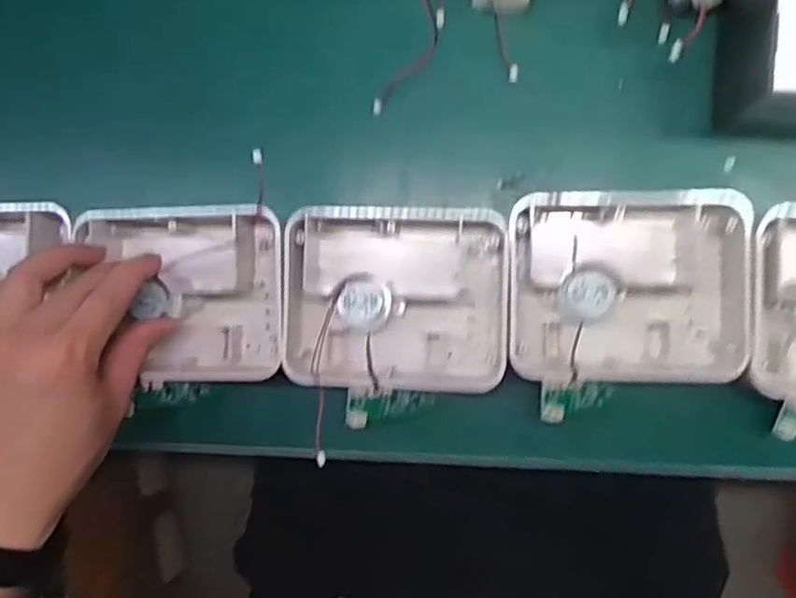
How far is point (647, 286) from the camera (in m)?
0.363
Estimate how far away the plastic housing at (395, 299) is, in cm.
39.5
